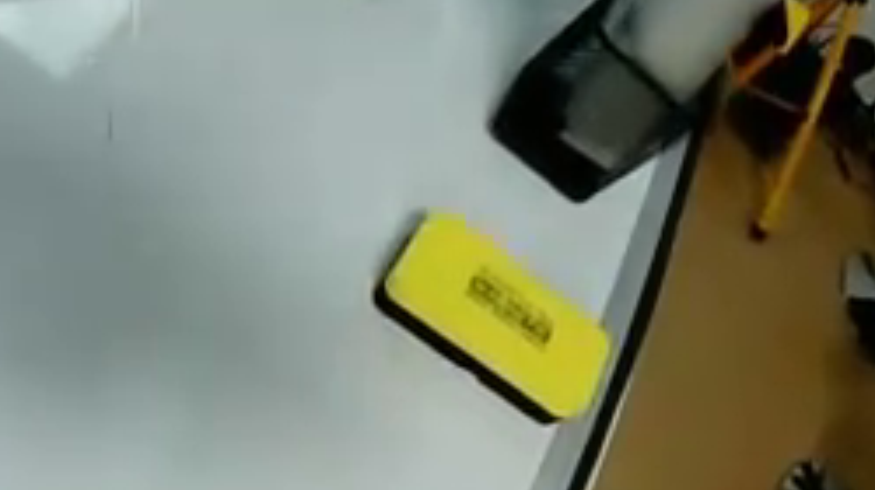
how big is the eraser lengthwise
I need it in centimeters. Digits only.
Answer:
11.3
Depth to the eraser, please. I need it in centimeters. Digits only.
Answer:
32.8
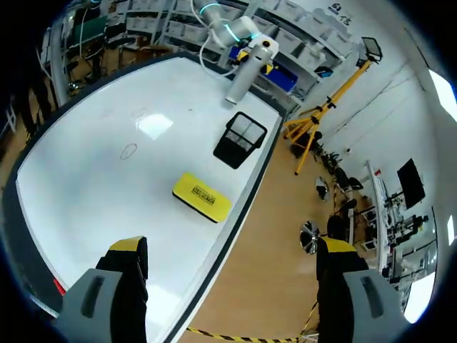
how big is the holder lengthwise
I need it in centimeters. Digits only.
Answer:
11.9
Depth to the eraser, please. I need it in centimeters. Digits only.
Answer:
26.9
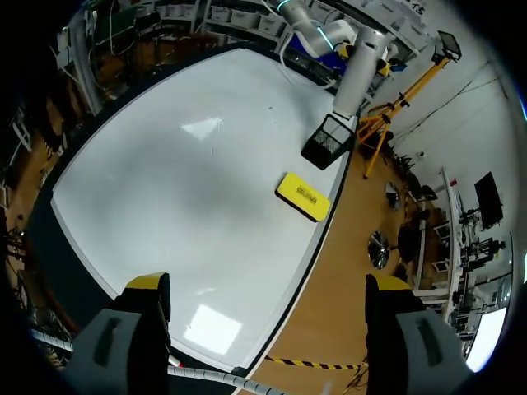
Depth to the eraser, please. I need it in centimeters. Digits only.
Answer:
32.7
